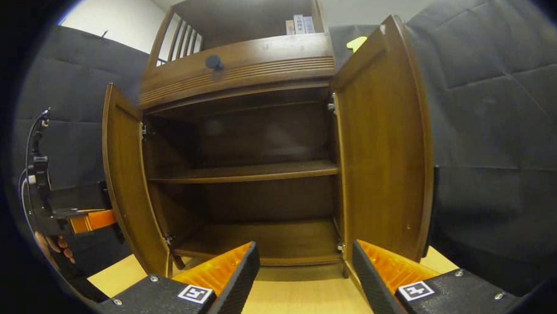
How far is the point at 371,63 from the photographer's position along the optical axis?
212 millimetres

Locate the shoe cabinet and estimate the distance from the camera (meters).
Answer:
(241, 131), 0.840 meters

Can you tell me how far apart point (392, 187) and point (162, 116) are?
702 millimetres

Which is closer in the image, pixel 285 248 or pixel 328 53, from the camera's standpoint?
pixel 328 53

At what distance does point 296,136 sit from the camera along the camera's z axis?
79.7cm

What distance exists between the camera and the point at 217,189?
34.81 inches

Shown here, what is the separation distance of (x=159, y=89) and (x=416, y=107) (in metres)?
0.605

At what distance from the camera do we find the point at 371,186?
10.66 inches

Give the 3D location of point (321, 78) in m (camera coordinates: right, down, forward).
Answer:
(0.094, -0.204, 0.412)

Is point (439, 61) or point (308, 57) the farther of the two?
point (439, 61)

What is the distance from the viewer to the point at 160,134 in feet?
1.956

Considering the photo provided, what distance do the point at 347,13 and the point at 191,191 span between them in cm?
173.3

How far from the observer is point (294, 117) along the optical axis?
2.596 feet

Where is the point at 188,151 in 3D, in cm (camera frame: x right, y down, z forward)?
(-38.5, -2.5, 78.1)

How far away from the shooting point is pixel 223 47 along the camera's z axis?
0.445m

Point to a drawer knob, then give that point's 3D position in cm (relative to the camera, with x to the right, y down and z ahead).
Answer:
(214, 60), at (-16.2, -25.8, 40.4)

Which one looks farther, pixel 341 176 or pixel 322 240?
pixel 322 240

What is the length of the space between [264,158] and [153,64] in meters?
0.614

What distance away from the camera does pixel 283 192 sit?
840 mm
